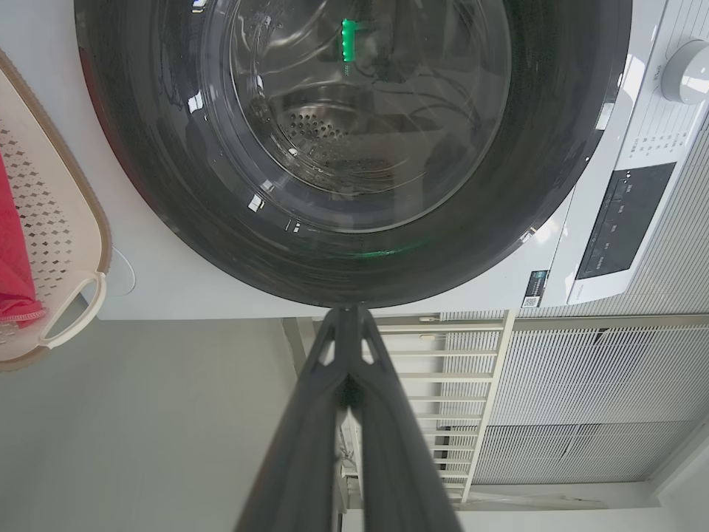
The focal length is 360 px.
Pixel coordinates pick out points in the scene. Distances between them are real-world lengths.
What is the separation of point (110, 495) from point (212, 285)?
49.5cm

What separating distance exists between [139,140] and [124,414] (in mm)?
563

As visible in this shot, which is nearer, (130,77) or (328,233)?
(130,77)

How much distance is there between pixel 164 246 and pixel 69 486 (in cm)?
43.7

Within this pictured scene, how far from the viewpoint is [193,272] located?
18.66 inches

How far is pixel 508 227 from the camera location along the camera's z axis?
405 mm

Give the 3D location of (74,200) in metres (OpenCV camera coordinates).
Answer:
(-0.332, -0.078, 0.416)

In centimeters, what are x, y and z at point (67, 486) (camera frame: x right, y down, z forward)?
(-45.4, 34.9, 52.4)

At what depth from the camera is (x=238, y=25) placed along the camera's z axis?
355 millimetres

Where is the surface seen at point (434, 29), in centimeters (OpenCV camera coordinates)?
(7.7, -22.5, 34.9)

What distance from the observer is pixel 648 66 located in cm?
33.5

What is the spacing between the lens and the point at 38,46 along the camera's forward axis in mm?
361

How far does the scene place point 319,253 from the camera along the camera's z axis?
1.547ft

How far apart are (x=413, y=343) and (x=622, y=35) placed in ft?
5.181

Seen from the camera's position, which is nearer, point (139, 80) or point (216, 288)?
point (139, 80)

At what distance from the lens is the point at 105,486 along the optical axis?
60.5 cm

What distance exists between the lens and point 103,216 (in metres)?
0.433

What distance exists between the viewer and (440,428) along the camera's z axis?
2.053 metres

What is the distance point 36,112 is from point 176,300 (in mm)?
262

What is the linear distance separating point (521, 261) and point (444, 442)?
2.002 meters
